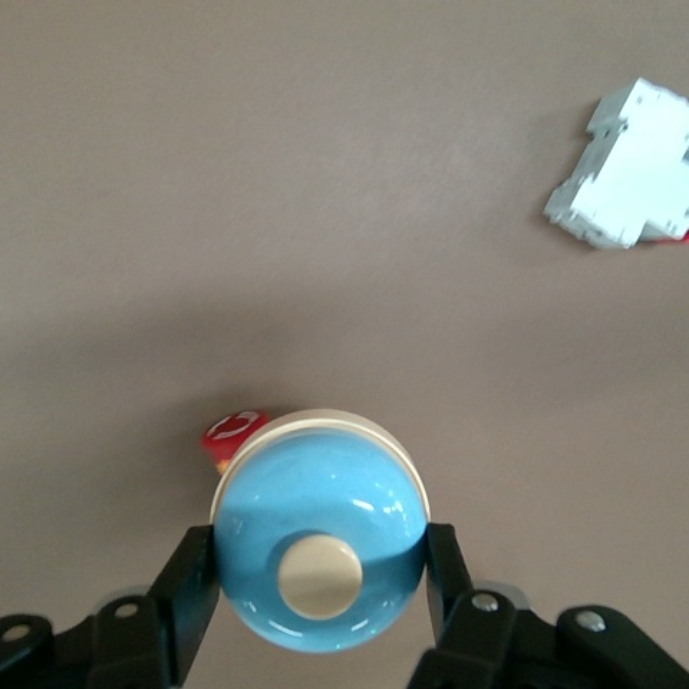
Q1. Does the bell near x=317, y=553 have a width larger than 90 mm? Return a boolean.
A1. False

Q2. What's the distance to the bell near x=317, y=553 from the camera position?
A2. Its depth is about 0.128 m.

